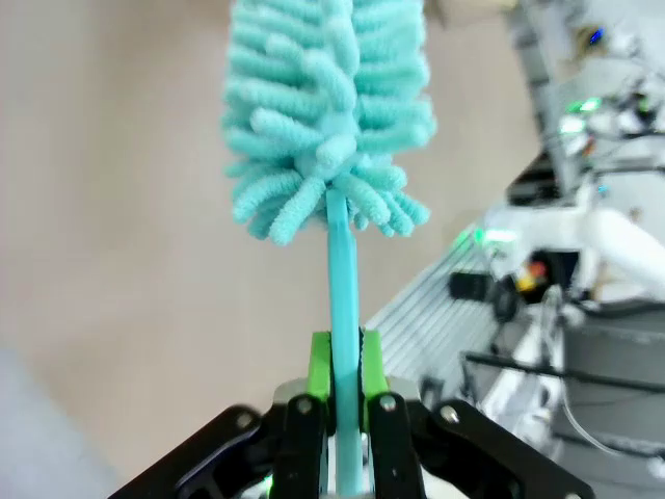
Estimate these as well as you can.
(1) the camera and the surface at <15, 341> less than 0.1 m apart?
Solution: No
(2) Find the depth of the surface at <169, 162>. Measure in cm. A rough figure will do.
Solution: That's 33 cm.
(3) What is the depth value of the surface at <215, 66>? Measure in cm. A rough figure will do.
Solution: Depth: 35 cm.
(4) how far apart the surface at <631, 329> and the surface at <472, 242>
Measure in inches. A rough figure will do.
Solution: It comes to 134 in.
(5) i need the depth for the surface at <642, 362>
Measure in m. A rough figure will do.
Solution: I'd estimate 2.35 m.
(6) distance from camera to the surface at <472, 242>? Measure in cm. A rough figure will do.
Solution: Around 98 cm.
